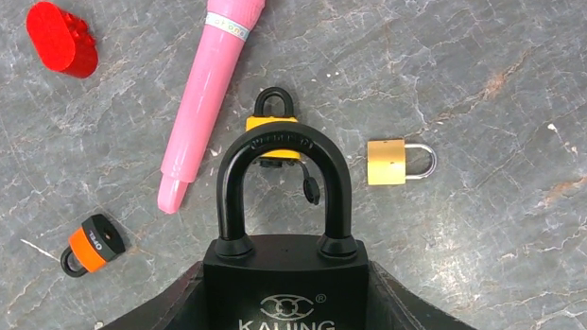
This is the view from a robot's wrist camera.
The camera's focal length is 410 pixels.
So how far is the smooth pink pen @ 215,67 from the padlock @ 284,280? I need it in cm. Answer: The estimated distance from the padlock @ 284,280 to the smooth pink pen @ 215,67 is 26.5 cm.
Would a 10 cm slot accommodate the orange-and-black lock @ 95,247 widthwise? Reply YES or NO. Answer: YES
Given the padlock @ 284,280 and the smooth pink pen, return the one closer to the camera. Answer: Looking at the padlock @ 284,280 and the smooth pink pen, what sits nearer the lens is the padlock.
